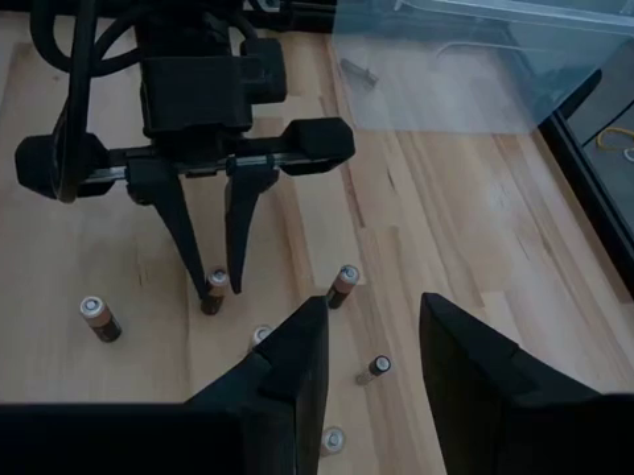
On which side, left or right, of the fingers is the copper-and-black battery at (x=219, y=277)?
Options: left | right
left
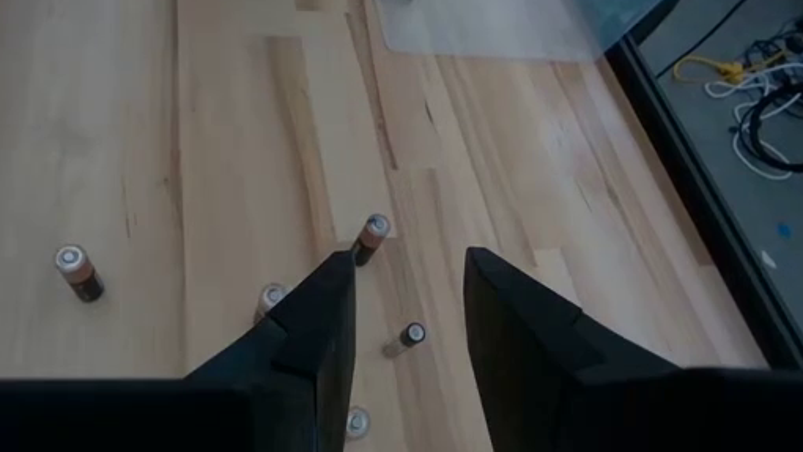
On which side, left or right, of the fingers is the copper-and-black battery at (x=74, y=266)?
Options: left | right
left
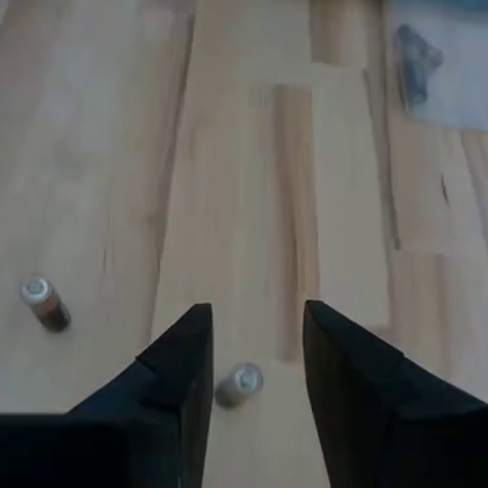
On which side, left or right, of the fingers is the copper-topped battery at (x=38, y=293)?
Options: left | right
left
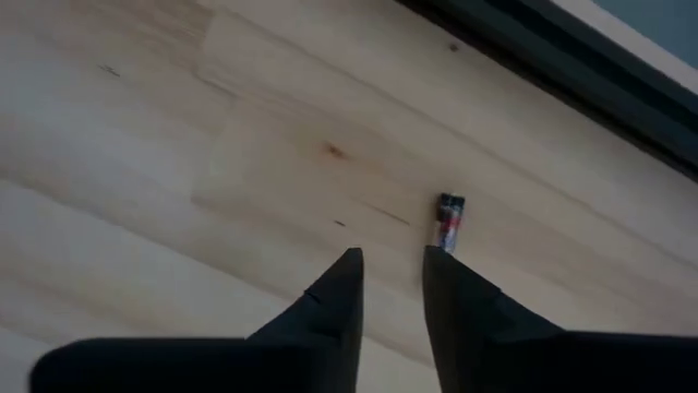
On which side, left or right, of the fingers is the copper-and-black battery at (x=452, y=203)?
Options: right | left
right
